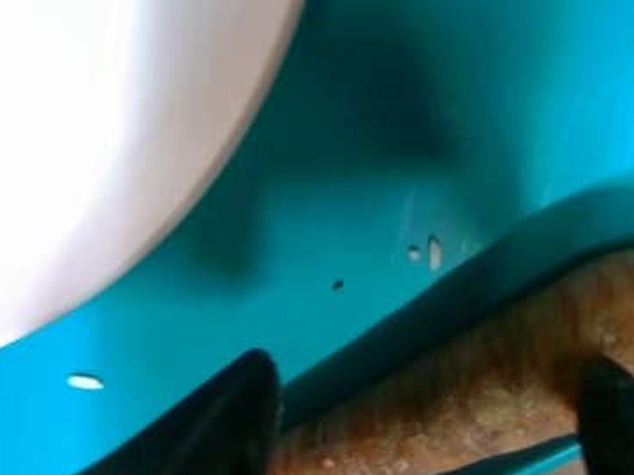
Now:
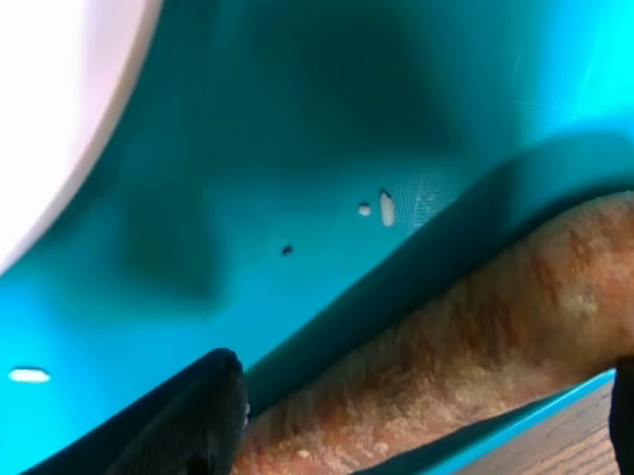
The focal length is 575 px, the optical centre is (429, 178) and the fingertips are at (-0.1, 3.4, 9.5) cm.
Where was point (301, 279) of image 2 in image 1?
[343, 307]
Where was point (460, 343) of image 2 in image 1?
[486, 364]
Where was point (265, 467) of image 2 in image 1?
[290, 473]
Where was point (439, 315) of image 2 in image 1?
[469, 339]
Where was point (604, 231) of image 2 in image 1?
[628, 273]
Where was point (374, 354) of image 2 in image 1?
[406, 373]
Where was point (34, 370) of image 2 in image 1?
[90, 377]
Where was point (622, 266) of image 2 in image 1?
out of view
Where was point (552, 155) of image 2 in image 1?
[582, 210]
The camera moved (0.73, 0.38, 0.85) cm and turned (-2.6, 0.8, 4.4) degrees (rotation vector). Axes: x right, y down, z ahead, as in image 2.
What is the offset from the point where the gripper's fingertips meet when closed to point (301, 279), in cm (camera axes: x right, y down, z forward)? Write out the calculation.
In image 1: (343, 307)
Lens distortion: small
With the camera's turn undone = (343, 307) rotated by (2.6, -0.8, -4.4) degrees = (345, 287)
Shift in x = 345 - 301 = 44 px
Pixels from centre = 345 - 429 = -84 px
Depth = (focal length * move right - pixels from centre * move ahead) / shift = (575 * 0.73 - (-84) * 0.85) / 44 = (419.75 - (-71.4)) / 44 = 491.15 / 44 = 11.2 cm
Right of the camera = (x - centre x) * depth / focal length = (301 - 429) * 11.2 / 575 = -2.5 cm
Down from the camera = (y - centre y) * depth / focal length = (279 - 178) * 11.2 / 575 = 2.0 cm
From the fingertips = (right, down, depth) - fingertips = (-2.5, 2.0, 11.2) - (-0.1, 3.4, 9.5) = (-2.4, -1.4, 1.7) cm
Between the fingers? no
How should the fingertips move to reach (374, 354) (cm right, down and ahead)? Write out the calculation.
In image 1: (406, 373)
Lens distortion: small
With the camera's turn undone = (406, 373) rotated by (2.6, -0.8, -4.4) degrees = (412, 346)
Shift in x = 412 - 374 = 38 px
Pixels from centre = 412 - 429 = -17 px
Depth = (focal length * move right - pixels from centre * move ahead) / shift = (575 * 0.73 - (-17) * 0.85) / 38 = (419.75 - (-14.45)) / 38 = 434.2 / 38 = 11.4 cm
Right of the camera = (x - centre x) * depth / focal length = (374 - 429) * 11.4 / 575 = -1.1 cm
Down from the camera = (y - centre y) * depth / focal length = (354 - 178) * 11.4 / 575 = 3.5 cm
From the fingertips = (right, down, depth) - fingertips = (-1.1, 3.5, 11.4) - (-0.1, 3.4, 9.5) = (-1.0, 0.1, 1.9) cm
Between the fingers? no
